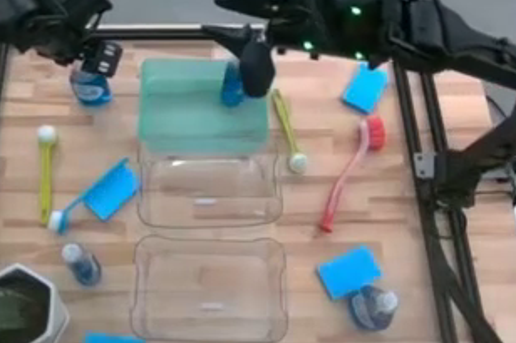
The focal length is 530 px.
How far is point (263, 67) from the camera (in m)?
0.596
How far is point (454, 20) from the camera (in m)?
0.586
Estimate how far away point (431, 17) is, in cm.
57.3
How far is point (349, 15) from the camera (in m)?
0.544
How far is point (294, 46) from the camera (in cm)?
62.9
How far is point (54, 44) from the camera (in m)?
0.792
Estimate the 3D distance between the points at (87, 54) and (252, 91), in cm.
35.8
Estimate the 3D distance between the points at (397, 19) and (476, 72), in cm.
13.0
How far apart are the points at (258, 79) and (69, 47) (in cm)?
36.3
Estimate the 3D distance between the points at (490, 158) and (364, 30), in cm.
39.3
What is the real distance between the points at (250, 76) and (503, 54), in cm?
28.4
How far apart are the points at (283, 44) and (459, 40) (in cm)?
18.9
